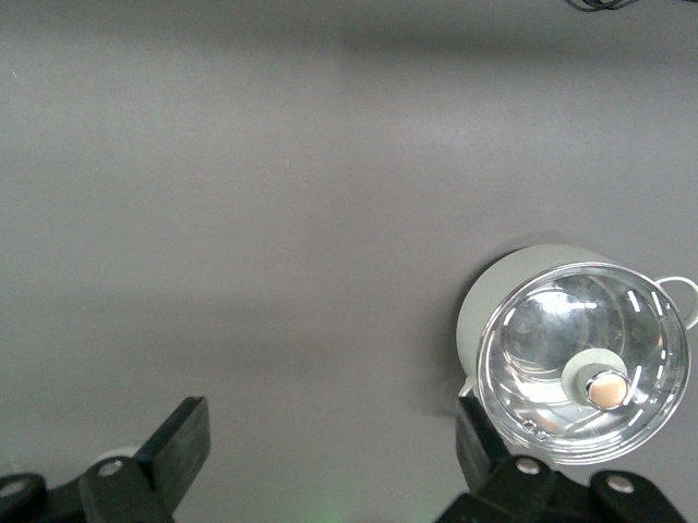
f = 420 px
is the surface at (436, 391) more distant from the lens than the surface at (514, 59) Yes
For my depth test, please say which of the surface at (161, 495) and the surface at (629, 143) is the farther object. surface at (629, 143)
What depth does the camera see the surface at (590, 282) at? Use centimetres. Round it. Digits only. 53
